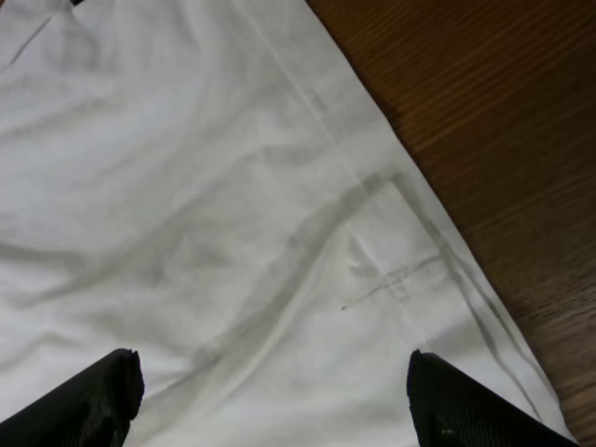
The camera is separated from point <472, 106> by 17.1 cm.
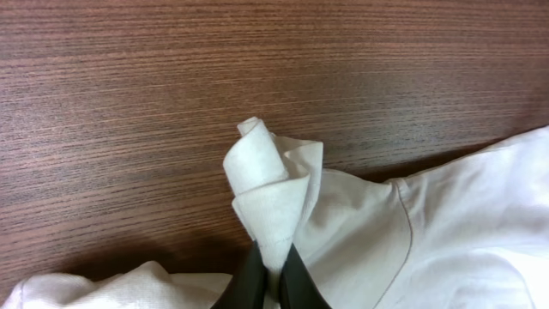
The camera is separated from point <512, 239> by 20.9 cm.
